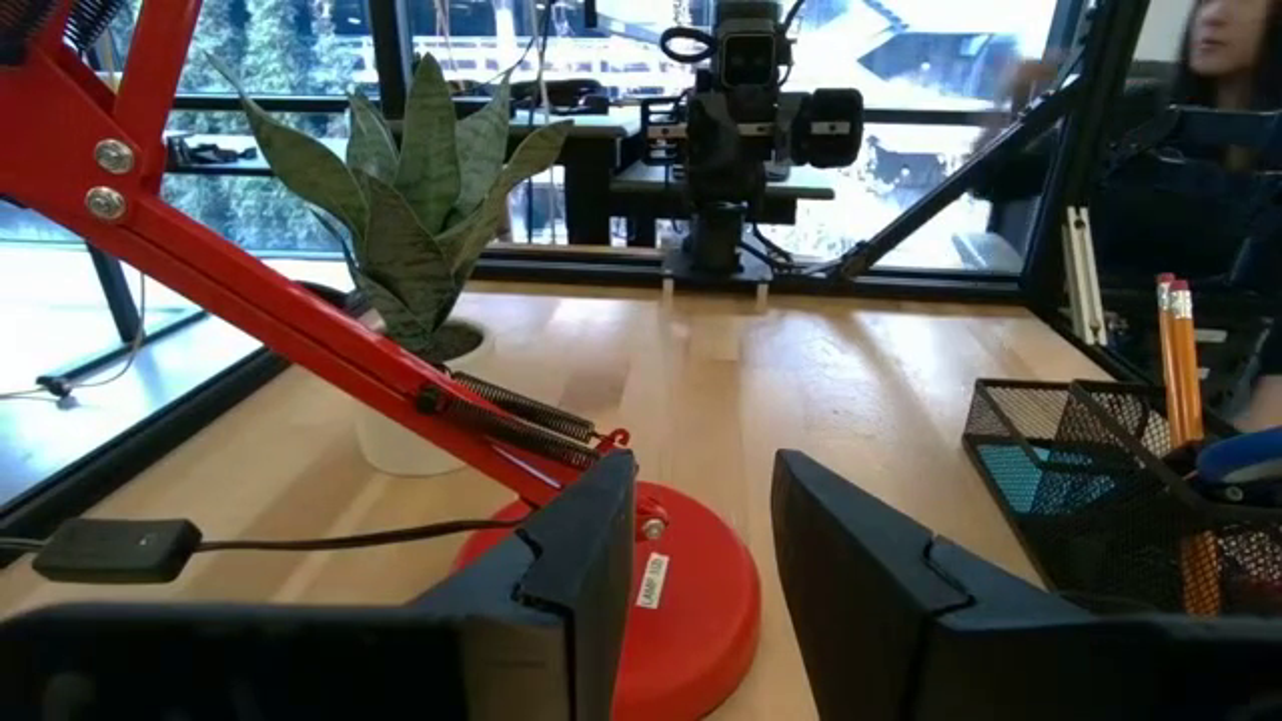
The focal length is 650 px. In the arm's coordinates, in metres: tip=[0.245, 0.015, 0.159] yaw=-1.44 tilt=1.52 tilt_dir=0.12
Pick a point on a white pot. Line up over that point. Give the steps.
White pot: pixel (403, 453)
Going straight down, the gripper lands: below the picture
Gap right in the picture ≈ -0.159 m
Gap up in the picture ≈ 0.259 m
Picture right, in the arm's axes = (cos(yaw), sin(yaw)) = (cos(-1.44), sin(-1.44)) = (0.130, -0.991)
Picture up, in the arm's axes = (-sin(yaw), cos(yaw)) = (0.991, 0.130)
Move = gap right * picture right + gap up * picture up = -0.159 * (0.130, -0.991) + 0.259 * (0.991, 0.130) = (0.236, 0.191) m
Goal = tip + move = (0.245, 0.015) + (0.236, 0.191) = (0.481, 0.206) m
Length of the move = sqrt(0.236^2 + 0.191^2) = 0.304 m
Lined up before the move (within 0.02 m)? 0.304 >= 0.02, so no
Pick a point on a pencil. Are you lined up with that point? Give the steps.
Pencil: pixel (1198, 553)
Going straight down, the gripper lands: below the picture
Gap right in the picture ≈ 0.212 m
Gap up in the picture ≈ 0.112 m
Picture right, in the arm's axes = (cos(yaw), sin(yaw)) = (cos(-1.44), sin(-1.44)) = (0.130, -0.991)
Picture up, in the arm's axes = (-sin(yaw), cos(yaw)) = (0.991, 0.130)
Move = gap right * picture right + gap up * picture up = 0.212 * (0.130, -0.991) + 0.112 * (0.991, 0.130) = (0.139, -0.196) m
Goal = tip + move = (0.245, 0.015) + (0.139, -0.196) = (0.384, -0.181) m
Length of the move = sqrt(0.139^2 + (-0.196)^2) = 0.240 m
Lined up (within 0.02 m)? 0.240 >= 0.02, so no
